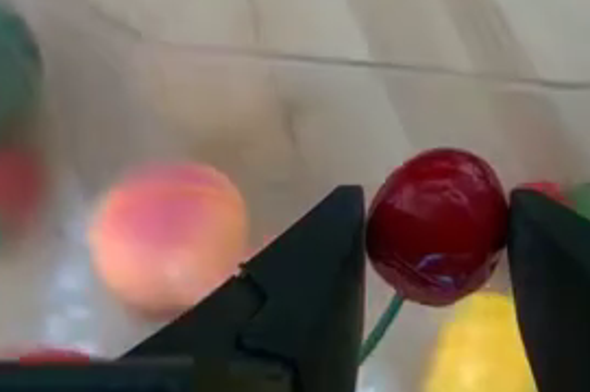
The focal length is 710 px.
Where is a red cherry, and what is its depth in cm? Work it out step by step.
Pixel: (438, 214)
Edges: (386, 279), (494, 172)
Apparent size = √((494 − 386)² + (279 − 172)²) = 152 px
Actual size ≈ 2.3 cm
Distance = focal length × actual size / apparent size = 710 × 2.3 / 152 = 10.7 cm
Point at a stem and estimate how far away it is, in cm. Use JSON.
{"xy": [379, 327], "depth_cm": 26.4}
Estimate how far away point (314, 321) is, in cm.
6.5
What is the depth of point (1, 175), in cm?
26.4
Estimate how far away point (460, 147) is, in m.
0.308
